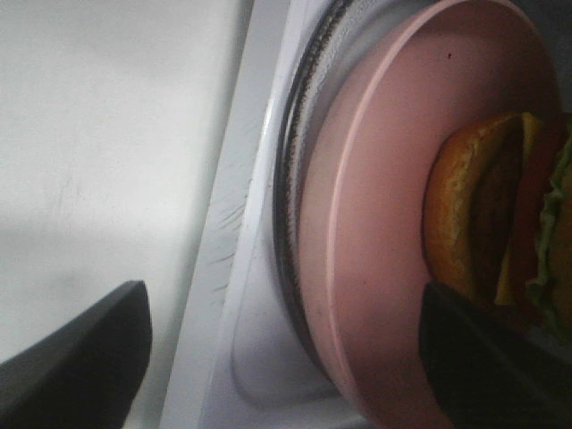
Q: Give me the depth of the spot at (x=261, y=66). I need it in cm. Roughly is fine.
A: Estimated at 19 cm.
Q: depth from camera for the spot at (x=28, y=265)
I need it in cm. Roughly is fine.
A: It's roughly 17 cm from the lens.
Q: The spot at (x=54, y=17) is how far from the camera? I need it in cm. Roughly is fine.
A: It's roughly 17 cm from the lens.
Q: The spot at (x=117, y=371) — depth? I need it in cm. Roughly is fine.
A: 10 cm or so.
Q: What's the z-distance of the spot at (x=298, y=24) from the camera? I need it in cm. Roughly is fine.
A: 18 cm, roughly.
Q: From where the camera sits, does the spot at (x=148, y=16) lie nearer than the spot at (x=407, y=113)?
A: yes
